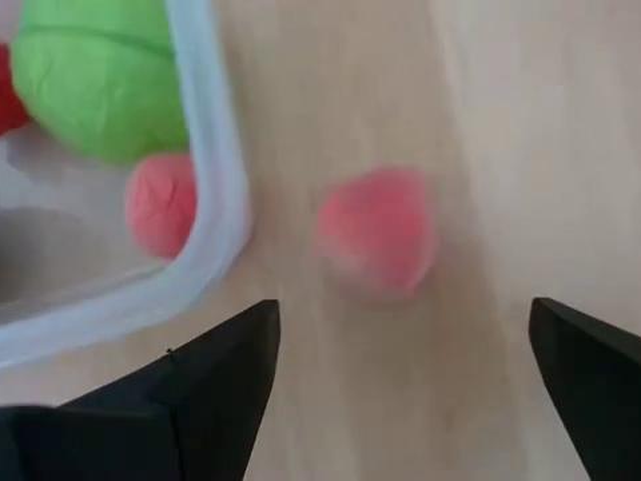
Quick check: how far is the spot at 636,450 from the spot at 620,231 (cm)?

About 7.0 cm

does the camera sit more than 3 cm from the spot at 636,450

Yes

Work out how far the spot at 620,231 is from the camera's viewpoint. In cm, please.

About 11.4 cm

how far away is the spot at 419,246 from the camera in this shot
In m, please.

About 0.115 m

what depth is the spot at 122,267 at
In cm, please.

About 15.1 cm

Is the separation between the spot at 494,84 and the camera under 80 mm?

No

